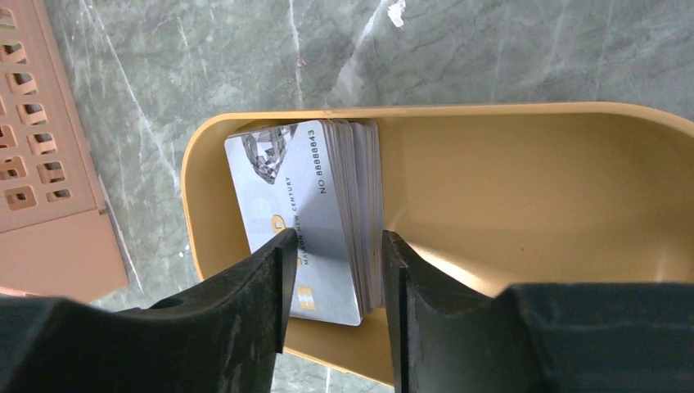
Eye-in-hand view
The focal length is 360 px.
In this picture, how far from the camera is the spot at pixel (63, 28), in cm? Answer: around 24.7 cm
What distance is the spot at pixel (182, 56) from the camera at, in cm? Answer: around 19.9 cm
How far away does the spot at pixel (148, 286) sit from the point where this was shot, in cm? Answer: around 28.1 cm
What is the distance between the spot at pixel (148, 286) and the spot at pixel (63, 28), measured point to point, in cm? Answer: around 19.7 cm
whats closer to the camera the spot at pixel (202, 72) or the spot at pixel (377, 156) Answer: the spot at pixel (377, 156)
